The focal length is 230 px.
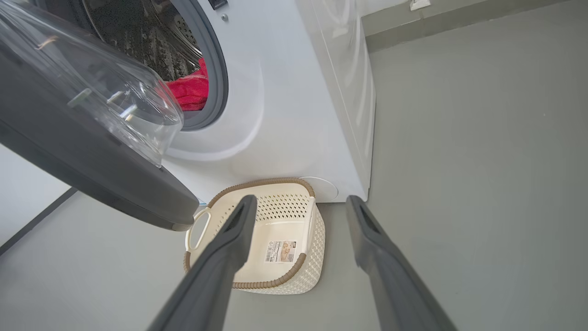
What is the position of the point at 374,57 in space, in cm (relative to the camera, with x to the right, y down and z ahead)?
(35.1, -55.8, 96.7)

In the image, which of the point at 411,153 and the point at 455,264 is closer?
the point at 455,264

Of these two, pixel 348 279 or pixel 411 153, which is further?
pixel 411 153

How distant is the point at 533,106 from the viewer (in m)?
0.530

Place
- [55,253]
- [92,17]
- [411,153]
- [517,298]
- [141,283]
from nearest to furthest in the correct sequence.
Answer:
[517,298]
[92,17]
[411,153]
[141,283]
[55,253]

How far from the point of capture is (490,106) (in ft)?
1.915

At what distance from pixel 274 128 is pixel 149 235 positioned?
0.779 meters

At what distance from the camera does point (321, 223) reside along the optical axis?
1.649 feet

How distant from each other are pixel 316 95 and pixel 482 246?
41.6cm

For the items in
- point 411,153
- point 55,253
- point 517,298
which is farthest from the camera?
point 55,253

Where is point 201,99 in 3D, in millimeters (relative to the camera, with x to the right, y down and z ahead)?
(-204, -187, 492)

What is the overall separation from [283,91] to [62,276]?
1366 mm

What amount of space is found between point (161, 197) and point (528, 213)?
0.616m

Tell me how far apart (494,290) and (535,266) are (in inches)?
3.28

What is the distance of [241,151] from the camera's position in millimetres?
481

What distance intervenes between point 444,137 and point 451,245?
0.303 m

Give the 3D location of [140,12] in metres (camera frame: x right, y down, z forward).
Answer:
(-0.442, -0.497, 0.617)

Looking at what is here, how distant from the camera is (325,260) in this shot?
52.3 cm

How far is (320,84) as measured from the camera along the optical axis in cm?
31.7

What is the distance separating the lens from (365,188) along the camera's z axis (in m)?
0.516

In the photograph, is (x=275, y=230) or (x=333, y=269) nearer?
(x=333, y=269)

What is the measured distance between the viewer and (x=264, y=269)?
56.8 centimetres

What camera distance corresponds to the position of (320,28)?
0.299 metres
